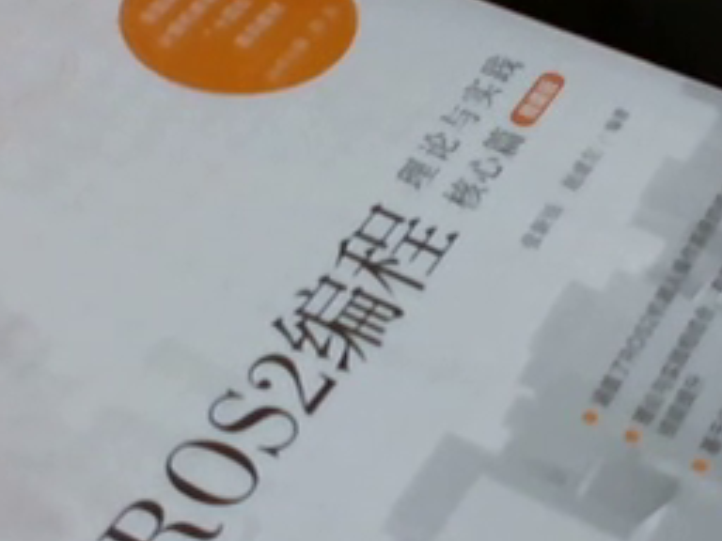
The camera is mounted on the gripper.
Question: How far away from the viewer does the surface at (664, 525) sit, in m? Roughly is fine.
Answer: 0.29m

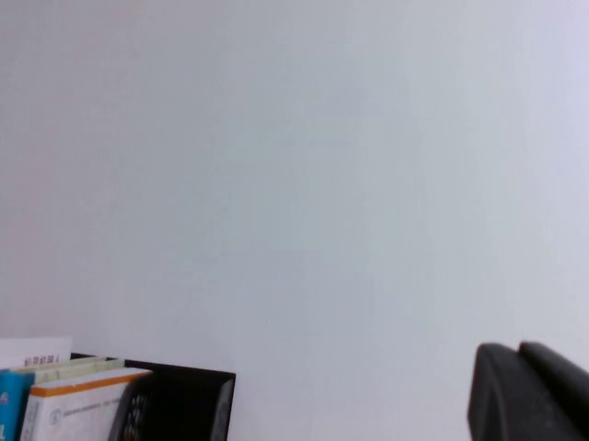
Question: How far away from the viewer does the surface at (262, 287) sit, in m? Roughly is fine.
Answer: 0.60m

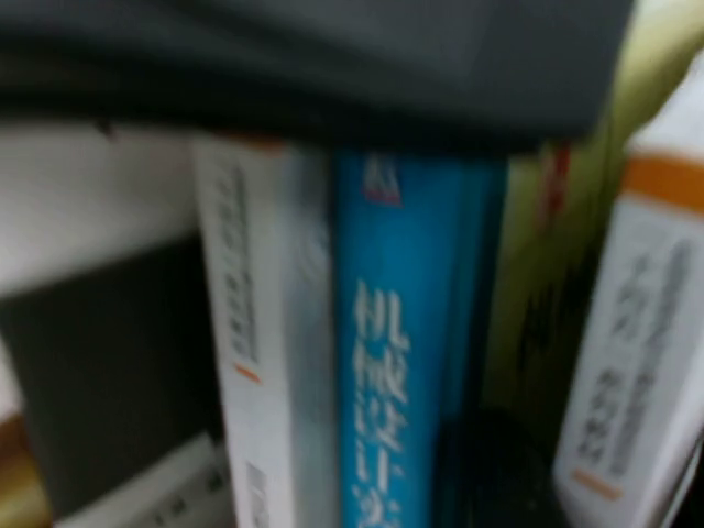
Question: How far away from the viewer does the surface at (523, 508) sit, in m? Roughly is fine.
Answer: 0.08m

